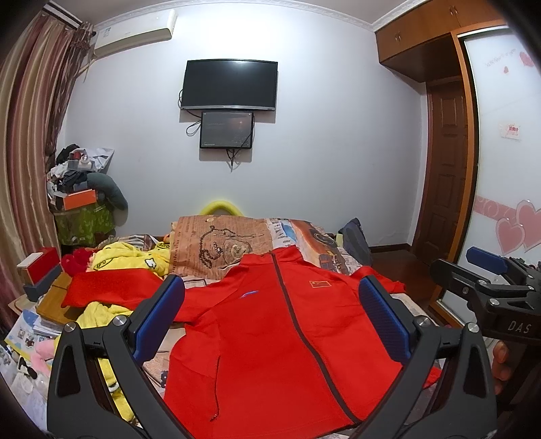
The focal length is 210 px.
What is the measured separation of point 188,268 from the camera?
0.69 m

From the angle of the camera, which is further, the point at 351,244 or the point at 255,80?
the point at 351,244

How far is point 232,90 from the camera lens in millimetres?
1319

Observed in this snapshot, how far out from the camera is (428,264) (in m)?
1.72

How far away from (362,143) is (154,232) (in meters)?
2.01

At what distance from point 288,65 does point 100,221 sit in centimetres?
197.4

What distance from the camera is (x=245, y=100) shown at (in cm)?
135.9

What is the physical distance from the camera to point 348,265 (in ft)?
2.50

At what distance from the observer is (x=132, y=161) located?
4.577 ft

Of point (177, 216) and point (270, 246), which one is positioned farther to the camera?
point (177, 216)

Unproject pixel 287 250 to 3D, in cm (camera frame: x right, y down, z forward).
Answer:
(5.8, 11.5, 73.6)

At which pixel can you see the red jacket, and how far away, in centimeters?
(271,337), 37.5 centimeters

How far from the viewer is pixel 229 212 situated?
64.58 inches

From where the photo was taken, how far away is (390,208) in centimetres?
192.8

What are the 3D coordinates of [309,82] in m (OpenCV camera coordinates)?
(0.323, -1.133, 1.447)

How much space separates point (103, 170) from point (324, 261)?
1.81 m

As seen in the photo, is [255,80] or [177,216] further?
[177,216]

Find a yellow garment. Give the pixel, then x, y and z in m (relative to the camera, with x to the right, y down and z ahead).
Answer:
(135, 257), at (-0.447, 0.131, 0.574)

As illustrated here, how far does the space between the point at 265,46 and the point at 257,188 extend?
124.4cm
